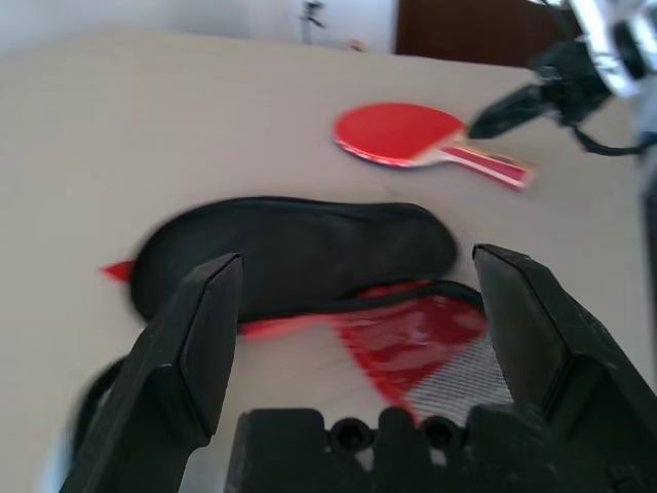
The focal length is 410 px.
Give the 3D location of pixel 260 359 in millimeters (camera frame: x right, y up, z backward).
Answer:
(-47, -74, -271)

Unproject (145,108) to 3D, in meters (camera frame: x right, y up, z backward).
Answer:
(-0.275, 0.211, -0.598)

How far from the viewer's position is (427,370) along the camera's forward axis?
25.9cm

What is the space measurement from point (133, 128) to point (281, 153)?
22.0 cm

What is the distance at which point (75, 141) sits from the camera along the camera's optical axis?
51.8 centimetres

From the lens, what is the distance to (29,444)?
23.0cm

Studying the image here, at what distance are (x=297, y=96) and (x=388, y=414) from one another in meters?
0.624

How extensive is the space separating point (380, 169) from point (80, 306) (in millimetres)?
321

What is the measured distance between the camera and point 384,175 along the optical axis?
452 millimetres

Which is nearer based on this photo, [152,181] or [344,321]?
[344,321]

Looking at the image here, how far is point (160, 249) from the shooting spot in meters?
0.350

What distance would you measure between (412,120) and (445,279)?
0.284 m

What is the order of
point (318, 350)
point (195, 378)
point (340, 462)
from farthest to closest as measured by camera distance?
point (318, 350) → point (195, 378) → point (340, 462)

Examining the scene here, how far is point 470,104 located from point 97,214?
0.519 metres

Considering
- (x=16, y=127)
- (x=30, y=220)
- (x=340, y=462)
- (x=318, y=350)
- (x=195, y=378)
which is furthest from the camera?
(x=16, y=127)

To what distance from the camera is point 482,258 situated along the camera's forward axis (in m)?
0.114

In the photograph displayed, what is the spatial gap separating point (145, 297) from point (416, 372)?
0.206 meters

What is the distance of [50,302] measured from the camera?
0.310 metres

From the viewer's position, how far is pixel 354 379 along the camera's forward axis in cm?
25.9

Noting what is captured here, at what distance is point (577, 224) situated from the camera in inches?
14.93

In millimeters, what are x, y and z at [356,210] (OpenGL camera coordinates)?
(26, 38, -389)

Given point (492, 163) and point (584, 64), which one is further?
point (492, 163)

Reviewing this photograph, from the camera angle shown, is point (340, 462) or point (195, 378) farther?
point (195, 378)
